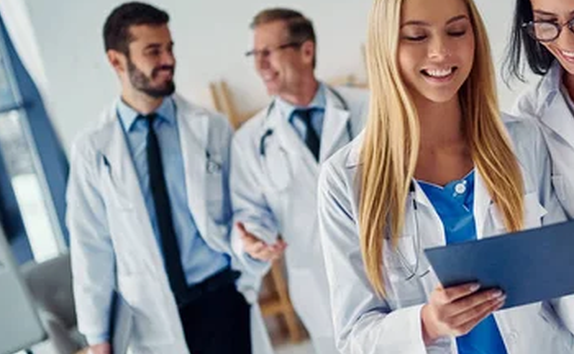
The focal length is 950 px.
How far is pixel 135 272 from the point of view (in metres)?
2.87

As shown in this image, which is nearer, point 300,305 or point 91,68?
point 300,305

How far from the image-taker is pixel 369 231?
151 cm

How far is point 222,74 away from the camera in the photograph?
474cm

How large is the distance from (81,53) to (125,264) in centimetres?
186

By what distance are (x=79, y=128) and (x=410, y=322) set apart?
335 centimetres

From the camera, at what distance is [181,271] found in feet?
9.29

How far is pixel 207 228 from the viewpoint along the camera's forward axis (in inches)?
110

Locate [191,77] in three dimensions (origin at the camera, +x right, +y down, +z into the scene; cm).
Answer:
(-47, -49, 471)

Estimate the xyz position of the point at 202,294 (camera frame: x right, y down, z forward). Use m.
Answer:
(-0.25, 0.35, 2.86)

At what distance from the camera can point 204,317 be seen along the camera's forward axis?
2855mm

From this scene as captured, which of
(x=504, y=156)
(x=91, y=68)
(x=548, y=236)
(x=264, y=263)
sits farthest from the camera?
(x=91, y=68)

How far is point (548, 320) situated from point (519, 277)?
25cm

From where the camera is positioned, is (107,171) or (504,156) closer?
(504,156)

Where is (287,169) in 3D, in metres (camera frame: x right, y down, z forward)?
(0.00, -0.02, 2.78)

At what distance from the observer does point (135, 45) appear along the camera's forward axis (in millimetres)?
2817

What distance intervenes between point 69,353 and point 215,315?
141 centimetres

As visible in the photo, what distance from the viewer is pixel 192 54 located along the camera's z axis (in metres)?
4.69

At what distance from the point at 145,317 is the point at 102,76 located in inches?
74.5

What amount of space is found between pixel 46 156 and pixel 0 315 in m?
2.40

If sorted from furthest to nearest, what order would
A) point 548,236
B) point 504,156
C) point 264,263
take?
point 264,263
point 504,156
point 548,236

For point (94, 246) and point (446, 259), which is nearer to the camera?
point (446, 259)

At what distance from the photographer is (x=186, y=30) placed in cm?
468
